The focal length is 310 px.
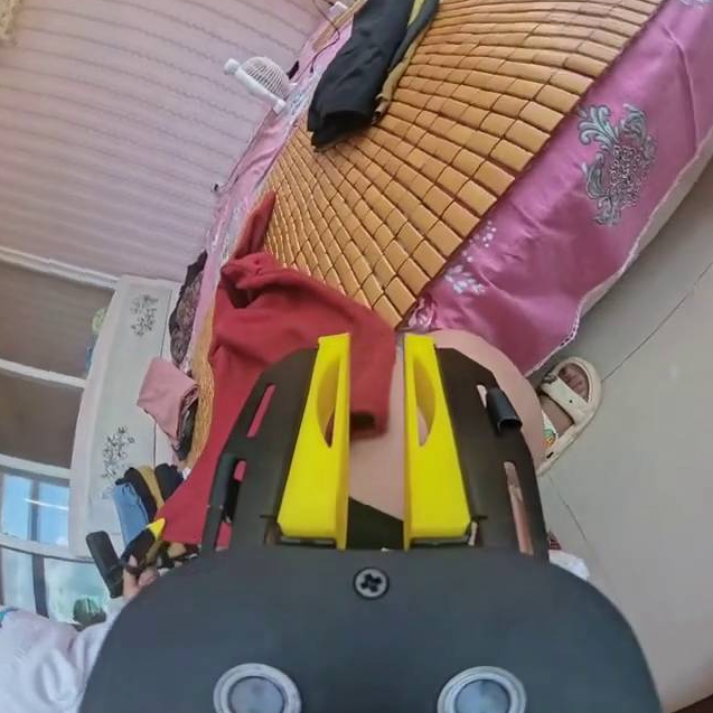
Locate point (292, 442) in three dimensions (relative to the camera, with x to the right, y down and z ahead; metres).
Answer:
(-0.016, 0.022, 0.079)

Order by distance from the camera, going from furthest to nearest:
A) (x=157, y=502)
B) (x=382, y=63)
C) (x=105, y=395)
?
(x=105, y=395), (x=157, y=502), (x=382, y=63)

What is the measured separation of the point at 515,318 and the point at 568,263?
3.26 inches

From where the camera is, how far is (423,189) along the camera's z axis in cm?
28.6

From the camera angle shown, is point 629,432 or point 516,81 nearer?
point 516,81

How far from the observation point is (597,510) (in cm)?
46.5

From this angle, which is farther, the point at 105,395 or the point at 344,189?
the point at 105,395

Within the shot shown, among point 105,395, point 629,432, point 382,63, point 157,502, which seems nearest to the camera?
point 382,63

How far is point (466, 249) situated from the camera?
25.0cm

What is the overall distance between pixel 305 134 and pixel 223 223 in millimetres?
861

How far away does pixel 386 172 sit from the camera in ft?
1.13

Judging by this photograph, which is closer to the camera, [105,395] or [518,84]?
[518,84]

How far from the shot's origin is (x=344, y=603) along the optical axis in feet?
0.14

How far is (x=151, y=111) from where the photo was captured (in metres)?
1.16

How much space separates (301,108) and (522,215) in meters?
0.89

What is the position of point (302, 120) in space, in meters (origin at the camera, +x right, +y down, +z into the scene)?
(-0.157, -0.641, 0.706)

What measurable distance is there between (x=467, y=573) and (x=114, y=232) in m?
2.43

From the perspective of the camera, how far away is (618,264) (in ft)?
0.99

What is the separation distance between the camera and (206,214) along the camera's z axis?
1.81m

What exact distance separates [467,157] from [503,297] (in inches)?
5.36

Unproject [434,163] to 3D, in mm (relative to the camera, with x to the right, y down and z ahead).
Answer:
(79, -196, 277)

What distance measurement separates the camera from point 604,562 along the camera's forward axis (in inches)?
16.54

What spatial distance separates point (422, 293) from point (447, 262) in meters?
0.04
